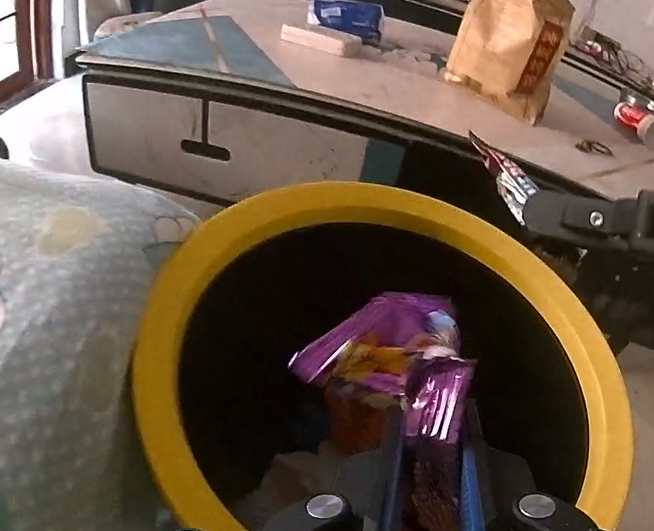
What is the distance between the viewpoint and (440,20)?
1.607m

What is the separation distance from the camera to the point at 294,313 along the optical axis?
322 mm

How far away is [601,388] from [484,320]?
0.340 feet

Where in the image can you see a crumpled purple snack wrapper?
[400, 360]

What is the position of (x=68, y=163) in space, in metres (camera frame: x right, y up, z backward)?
(-0.849, 0.340, -1.268)

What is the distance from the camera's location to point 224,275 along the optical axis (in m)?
0.254

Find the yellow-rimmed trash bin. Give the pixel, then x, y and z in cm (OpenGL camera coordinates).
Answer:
[606,404], at (15.9, -7.9, -21.6)

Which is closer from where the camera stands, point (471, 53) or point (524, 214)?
point (524, 214)

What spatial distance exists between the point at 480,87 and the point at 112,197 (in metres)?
0.710

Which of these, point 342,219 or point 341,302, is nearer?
point 342,219

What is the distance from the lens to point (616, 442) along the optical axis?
0.197 meters

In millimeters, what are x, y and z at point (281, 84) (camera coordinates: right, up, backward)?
(-80, 280, -666)

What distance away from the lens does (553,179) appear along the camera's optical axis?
607 mm

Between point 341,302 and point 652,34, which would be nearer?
point 341,302

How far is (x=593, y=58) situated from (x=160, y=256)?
6.490 ft

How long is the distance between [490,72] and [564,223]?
0.668 m

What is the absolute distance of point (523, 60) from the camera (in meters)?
0.653

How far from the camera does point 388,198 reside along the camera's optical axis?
0.307 m

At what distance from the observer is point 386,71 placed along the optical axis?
77.6 cm
